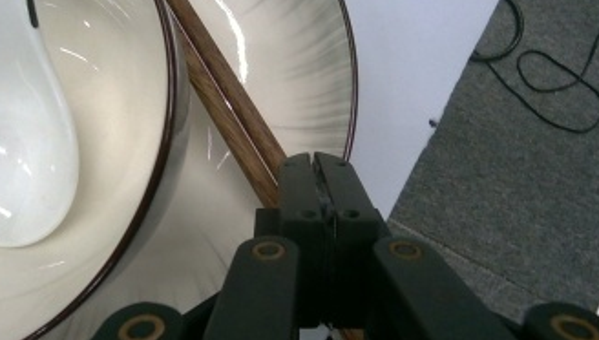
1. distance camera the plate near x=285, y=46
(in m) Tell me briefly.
About 0.144 m from the camera.
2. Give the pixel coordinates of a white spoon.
x=6, y=141
